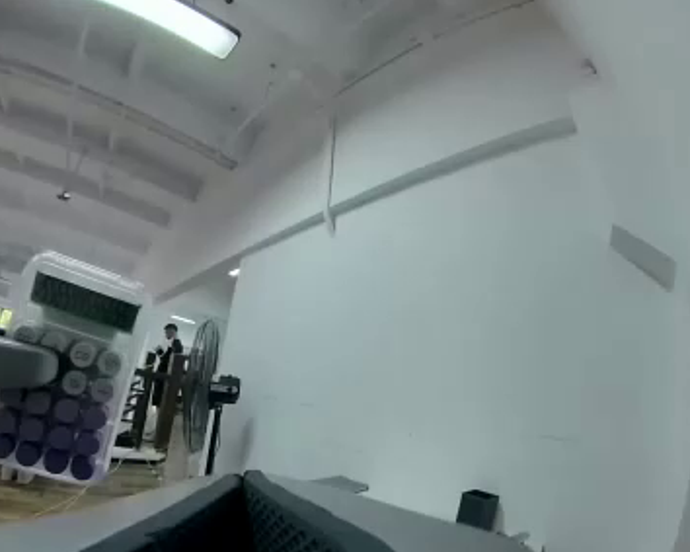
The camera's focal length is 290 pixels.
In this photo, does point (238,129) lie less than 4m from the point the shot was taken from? yes
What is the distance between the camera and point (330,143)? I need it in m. 2.09m
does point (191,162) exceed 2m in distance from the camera yes
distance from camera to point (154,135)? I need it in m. 2.83m
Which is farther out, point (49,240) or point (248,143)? point (49,240)
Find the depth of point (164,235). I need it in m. 4.58m
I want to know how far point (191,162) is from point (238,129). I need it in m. 1.06m
